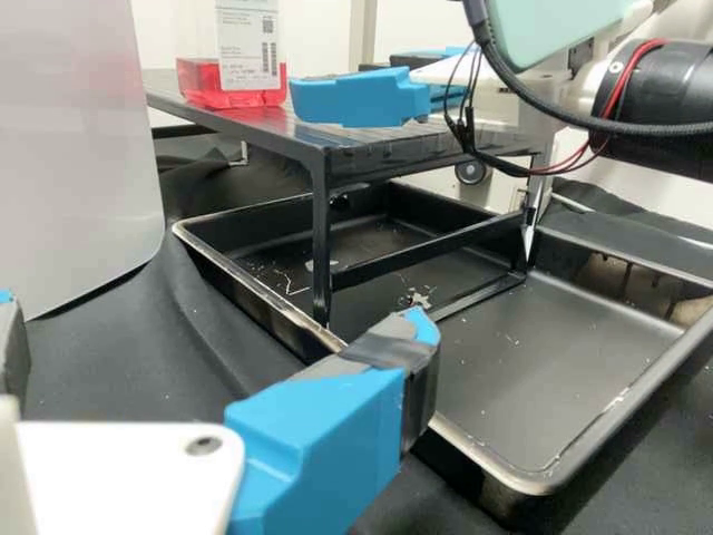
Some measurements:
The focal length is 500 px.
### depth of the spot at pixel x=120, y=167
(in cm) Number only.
39.9

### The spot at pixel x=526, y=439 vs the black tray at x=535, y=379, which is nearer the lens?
spot at pixel x=526, y=439

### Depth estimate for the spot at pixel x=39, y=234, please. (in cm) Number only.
35.5

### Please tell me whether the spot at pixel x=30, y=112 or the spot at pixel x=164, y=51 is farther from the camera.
spot at pixel x=164, y=51

